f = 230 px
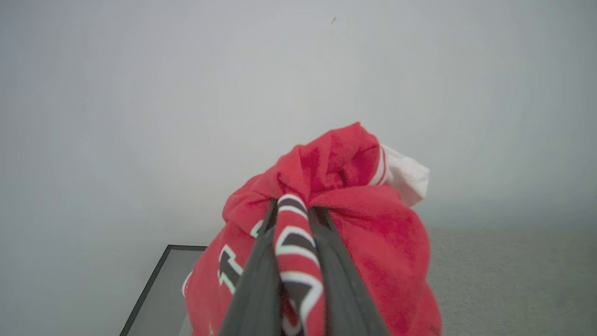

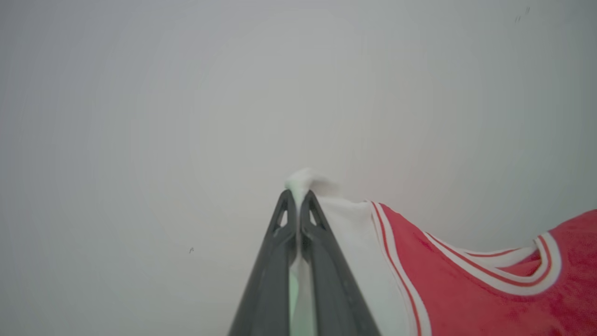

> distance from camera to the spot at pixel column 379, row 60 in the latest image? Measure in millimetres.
373 mm.
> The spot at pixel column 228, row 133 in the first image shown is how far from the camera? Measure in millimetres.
Roughly 494 mm from the viewpoint.
